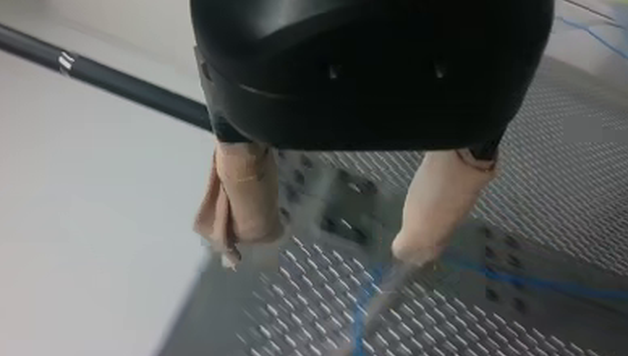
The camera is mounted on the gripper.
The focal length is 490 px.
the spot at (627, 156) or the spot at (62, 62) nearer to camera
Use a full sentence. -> Between the spot at (627, 156) and the spot at (62, 62), the one more in the foreground is the spot at (62, 62).
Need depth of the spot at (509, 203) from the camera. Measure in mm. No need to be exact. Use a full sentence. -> From the viewpoint of this photo, the spot at (509, 203) is 592 millimetres away.
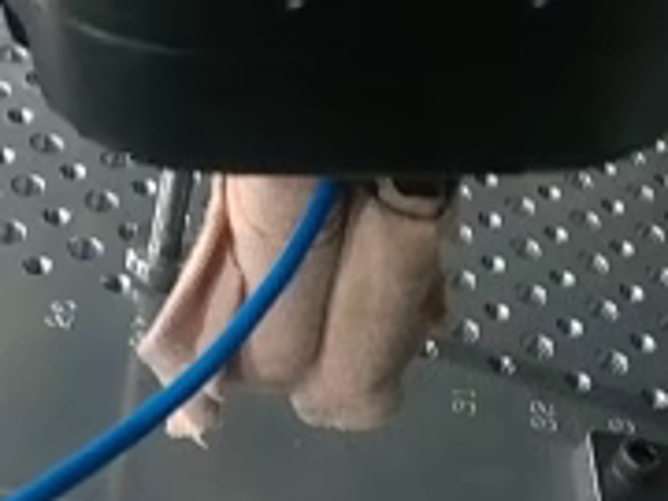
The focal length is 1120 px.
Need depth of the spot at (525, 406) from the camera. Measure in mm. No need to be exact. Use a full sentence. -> From the viewpoint of this photo, the spot at (525, 406) is 280 millimetres away.
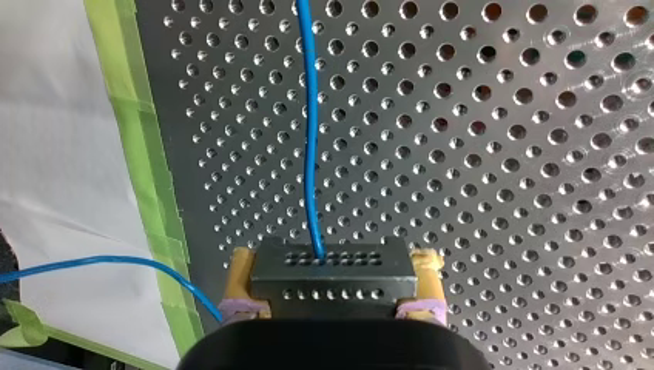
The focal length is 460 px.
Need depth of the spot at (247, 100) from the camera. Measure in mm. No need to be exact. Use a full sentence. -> From the viewpoint of this photo, the spot at (247, 100) is 300 millimetres away.
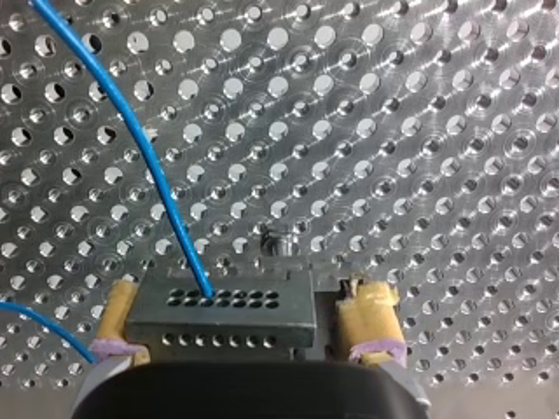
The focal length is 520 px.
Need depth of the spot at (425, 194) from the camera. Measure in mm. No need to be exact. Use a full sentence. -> From the viewpoint of this photo, the spot at (425, 194) is 261 millimetres away.
